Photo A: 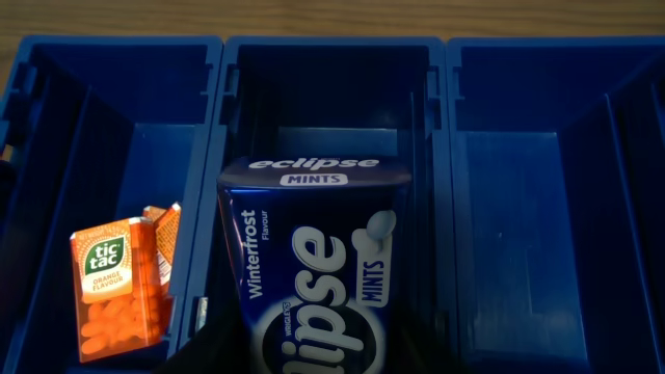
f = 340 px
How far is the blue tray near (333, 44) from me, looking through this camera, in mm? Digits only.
153

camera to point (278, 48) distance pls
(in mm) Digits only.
156

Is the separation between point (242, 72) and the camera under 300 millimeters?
Yes.

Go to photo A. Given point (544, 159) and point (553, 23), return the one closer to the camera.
point (544, 159)

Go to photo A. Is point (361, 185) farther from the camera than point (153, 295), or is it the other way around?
point (153, 295)

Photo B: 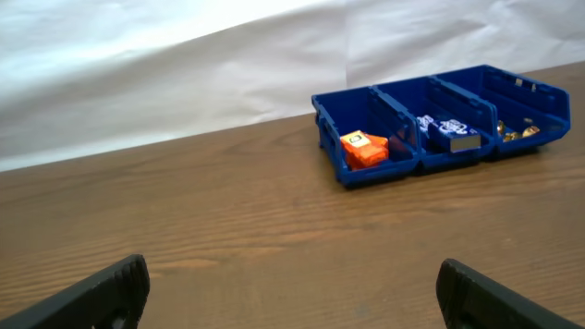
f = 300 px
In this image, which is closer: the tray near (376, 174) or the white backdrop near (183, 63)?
tray

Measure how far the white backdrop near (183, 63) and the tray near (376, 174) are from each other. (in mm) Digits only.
400

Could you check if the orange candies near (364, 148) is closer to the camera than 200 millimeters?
No.

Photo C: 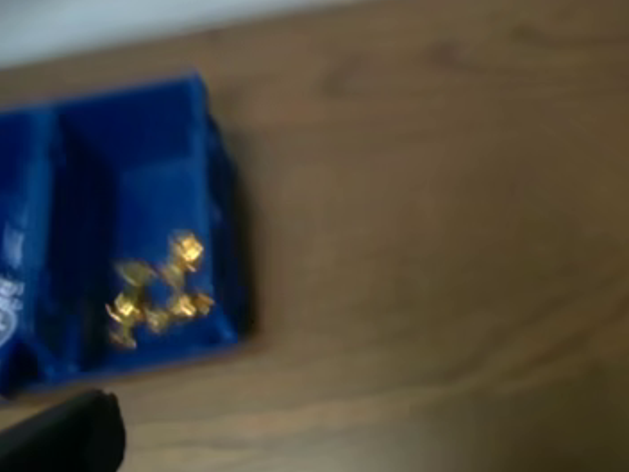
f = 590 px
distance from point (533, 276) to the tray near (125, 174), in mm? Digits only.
300

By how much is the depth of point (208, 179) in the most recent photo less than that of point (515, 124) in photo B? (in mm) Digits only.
99

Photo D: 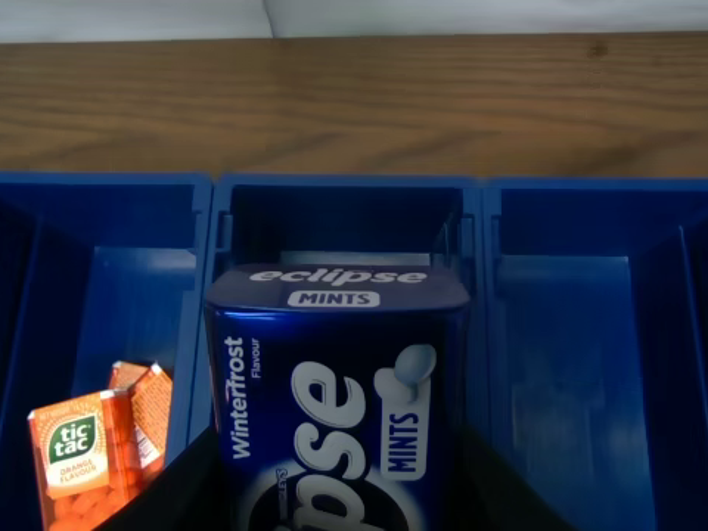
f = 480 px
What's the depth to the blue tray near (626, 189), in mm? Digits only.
174

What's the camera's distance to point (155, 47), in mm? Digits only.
297

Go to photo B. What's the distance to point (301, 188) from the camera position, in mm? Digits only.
415

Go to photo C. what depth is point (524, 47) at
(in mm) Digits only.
459

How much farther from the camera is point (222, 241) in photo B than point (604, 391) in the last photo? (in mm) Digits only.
116

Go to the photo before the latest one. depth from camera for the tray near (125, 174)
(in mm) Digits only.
452

